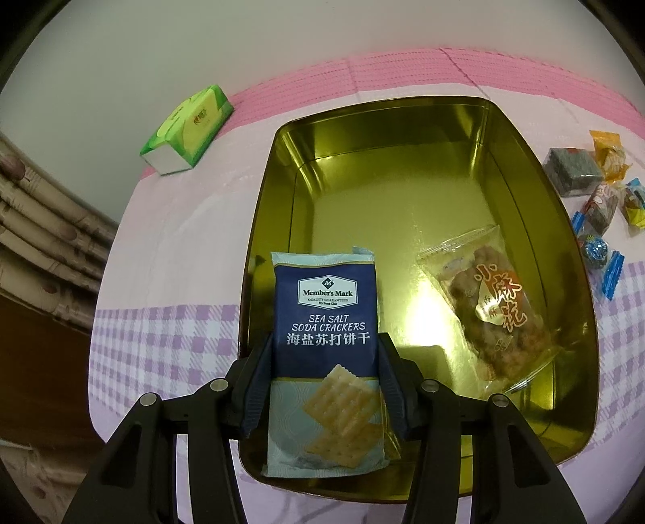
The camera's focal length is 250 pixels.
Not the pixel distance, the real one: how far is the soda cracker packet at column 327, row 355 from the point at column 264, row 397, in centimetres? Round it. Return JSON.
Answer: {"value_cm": 3}
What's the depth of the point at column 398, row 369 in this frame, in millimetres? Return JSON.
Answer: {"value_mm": 88}
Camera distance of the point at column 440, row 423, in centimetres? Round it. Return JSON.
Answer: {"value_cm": 6}
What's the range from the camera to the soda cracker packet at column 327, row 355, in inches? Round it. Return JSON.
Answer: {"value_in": 4}
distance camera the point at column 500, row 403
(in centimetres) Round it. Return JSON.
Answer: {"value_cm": 6}
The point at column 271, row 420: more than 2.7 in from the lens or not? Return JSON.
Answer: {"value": true}
